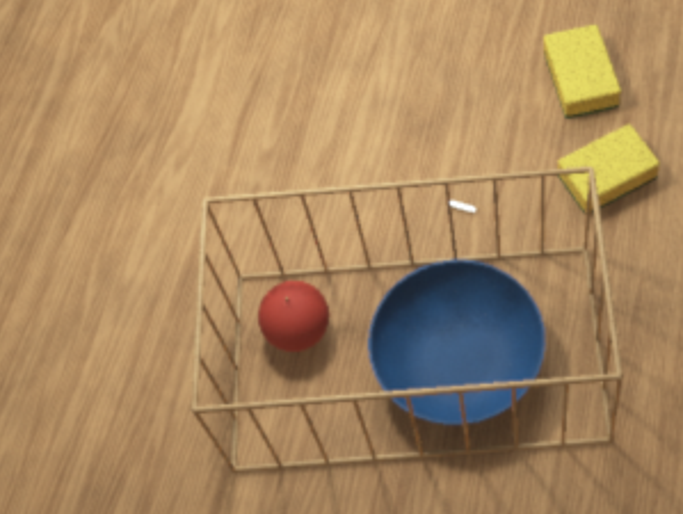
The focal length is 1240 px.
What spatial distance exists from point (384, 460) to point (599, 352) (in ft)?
0.84

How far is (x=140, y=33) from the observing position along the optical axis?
1.62 meters

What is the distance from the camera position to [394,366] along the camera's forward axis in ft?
4.40

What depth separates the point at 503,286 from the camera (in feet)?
4.42

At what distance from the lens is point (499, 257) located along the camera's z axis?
1396mm

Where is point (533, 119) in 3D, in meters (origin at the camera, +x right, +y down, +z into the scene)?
(0.231, -0.165, 1.481)

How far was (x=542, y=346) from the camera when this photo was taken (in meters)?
1.29

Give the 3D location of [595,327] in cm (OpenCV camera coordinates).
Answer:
(27.5, 7.8, 134.0)

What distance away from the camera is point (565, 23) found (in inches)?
60.66

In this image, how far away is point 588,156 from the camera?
1407 mm

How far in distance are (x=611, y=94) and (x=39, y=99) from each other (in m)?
0.71

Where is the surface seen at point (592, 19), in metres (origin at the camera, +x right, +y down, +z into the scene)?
(0.317, -0.300, 1.538)

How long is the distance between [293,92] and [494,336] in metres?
0.42

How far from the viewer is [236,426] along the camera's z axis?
1.35m

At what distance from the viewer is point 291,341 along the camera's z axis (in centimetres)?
133.6
